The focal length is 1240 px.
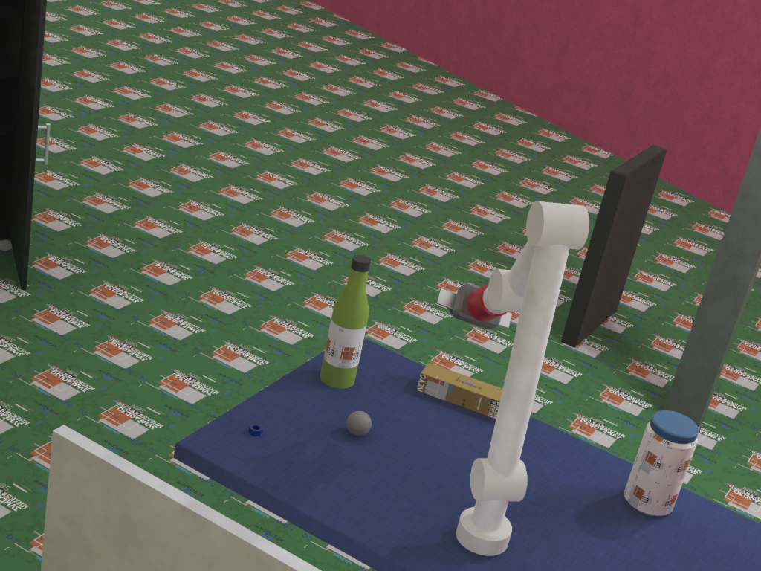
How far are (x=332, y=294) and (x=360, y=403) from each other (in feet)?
5.645

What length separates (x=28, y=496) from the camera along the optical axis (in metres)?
2.664

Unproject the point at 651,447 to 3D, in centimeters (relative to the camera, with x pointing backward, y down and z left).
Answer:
(-188.7, 24.6, -41.3)

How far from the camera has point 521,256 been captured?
1.668 meters

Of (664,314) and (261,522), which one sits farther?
(664,314)

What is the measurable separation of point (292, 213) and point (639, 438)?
149.5 centimetres

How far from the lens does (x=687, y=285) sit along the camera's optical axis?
435.0 centimetres

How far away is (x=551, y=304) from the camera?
1.630 meters

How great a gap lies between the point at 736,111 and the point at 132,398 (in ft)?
9.735

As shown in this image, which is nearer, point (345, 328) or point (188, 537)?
point (188, 537)

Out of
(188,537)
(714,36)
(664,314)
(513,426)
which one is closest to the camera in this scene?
(188,537)

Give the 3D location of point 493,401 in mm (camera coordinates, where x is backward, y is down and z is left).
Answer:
(-2087, 195, -190)

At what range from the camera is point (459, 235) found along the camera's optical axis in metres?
4.360

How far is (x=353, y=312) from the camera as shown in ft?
6.657

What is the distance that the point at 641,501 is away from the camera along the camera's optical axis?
192.0 cm

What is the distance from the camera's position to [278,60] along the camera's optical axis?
18.944ft

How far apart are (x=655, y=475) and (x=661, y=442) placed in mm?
58

